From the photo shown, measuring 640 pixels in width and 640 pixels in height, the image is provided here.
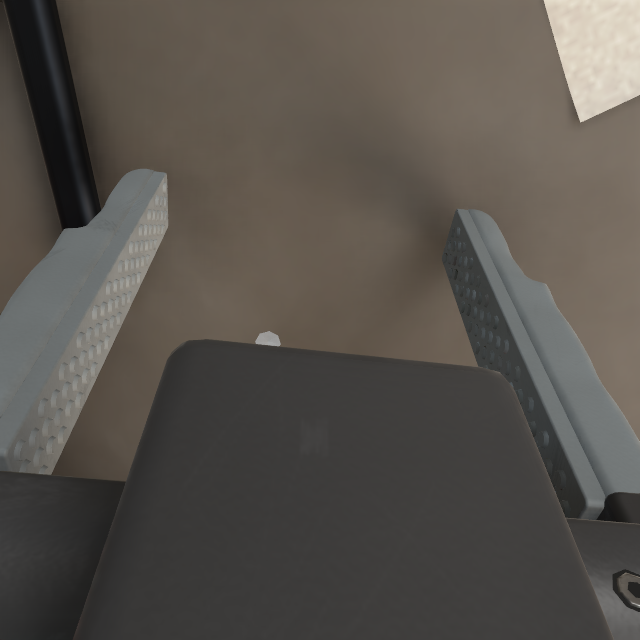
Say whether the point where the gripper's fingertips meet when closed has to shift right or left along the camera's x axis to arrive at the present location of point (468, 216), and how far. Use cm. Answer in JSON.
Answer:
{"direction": "right", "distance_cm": 4.4}

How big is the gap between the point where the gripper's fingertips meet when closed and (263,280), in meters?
0.032

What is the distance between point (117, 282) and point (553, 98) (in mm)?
124

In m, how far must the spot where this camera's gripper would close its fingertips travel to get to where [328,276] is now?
0.026

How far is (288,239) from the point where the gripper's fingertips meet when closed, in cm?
1.7

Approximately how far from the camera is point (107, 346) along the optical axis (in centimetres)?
11.7

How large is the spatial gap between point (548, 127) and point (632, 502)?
0.376 feet

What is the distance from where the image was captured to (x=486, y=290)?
133 mm

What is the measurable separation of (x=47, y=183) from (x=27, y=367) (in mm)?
105

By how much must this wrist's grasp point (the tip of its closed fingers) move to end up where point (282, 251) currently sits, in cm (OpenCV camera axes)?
(-0.9, 0.8, 1.7)

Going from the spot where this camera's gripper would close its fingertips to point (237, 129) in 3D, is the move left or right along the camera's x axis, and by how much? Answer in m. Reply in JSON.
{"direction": "left", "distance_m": 0.021}

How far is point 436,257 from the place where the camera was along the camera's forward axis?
7.16 inches

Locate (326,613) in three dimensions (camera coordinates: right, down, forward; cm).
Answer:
(0.0, 1.6, 3.2)

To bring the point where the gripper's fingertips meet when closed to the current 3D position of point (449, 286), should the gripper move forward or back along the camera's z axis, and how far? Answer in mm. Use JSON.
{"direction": "forward", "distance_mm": 21}

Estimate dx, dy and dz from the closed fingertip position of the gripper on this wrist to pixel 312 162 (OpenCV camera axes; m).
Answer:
(0.000, -0.016, 0.003)

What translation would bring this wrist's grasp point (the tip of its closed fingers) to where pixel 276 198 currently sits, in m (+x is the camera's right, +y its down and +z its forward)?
(-0.010, -0.007, 0.008)

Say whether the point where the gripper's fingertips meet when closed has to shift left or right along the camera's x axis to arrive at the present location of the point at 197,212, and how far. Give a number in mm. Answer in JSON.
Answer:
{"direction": "left", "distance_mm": 35}

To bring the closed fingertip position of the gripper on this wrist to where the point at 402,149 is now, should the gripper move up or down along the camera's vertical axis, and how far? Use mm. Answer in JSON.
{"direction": "up", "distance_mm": 19}

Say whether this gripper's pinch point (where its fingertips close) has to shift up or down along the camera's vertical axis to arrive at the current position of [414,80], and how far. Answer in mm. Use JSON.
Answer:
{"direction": "up", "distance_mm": 36}

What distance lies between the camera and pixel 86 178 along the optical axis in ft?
0.543
